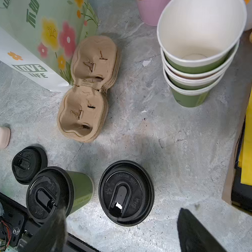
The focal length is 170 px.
Next target the white paper bag at (19, 19): what gripper-frame move gets the fingertips there, in millimetres? -> In the end effector's own frame, reaching the white paper bag at (19, 19) takes a move of 151 mm to the left, 104 mm up and 236 mm forward.
